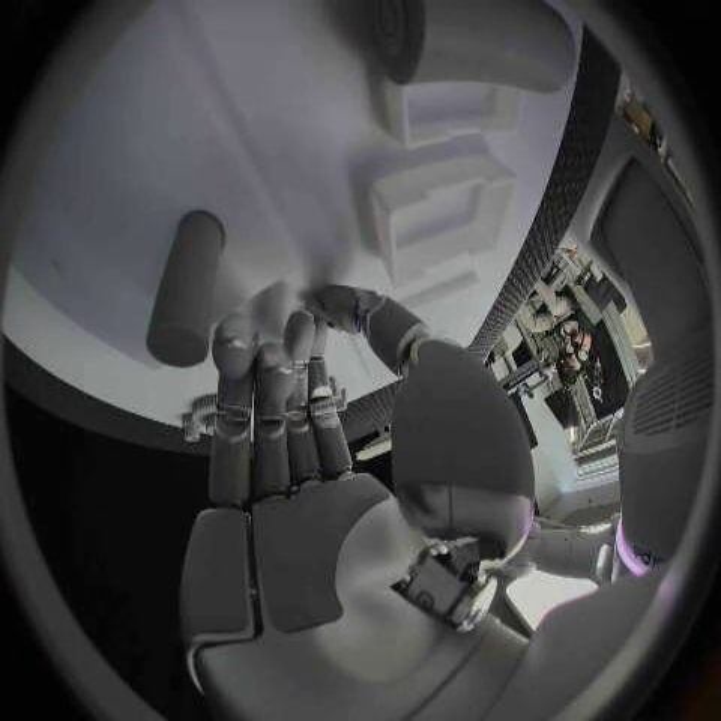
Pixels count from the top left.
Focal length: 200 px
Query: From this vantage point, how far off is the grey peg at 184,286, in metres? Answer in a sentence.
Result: The distance between the lens and the grey peg at 184,286 is 0.038 metres.
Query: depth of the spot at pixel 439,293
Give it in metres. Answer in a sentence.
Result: The camera's distance to the spot at pixel 439,293 comes out to 0.142 metres.
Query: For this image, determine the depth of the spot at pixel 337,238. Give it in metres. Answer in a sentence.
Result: The spot at pixel 337,238 sits 0.089 metres from the camera.
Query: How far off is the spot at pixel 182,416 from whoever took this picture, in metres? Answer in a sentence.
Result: Along the camera's viewing axis, the spot at pixel 182,416 is 0.165 metres out.
